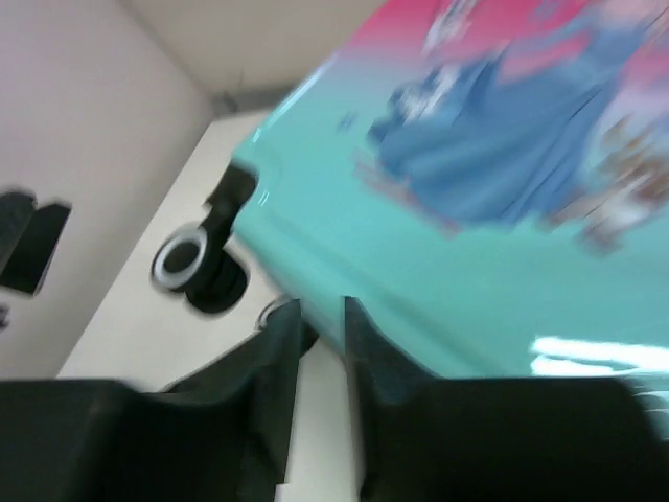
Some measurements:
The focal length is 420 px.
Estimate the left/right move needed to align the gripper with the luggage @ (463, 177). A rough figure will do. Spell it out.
Eight centimetres right
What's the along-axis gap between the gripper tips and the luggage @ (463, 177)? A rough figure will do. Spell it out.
Ten centimetres
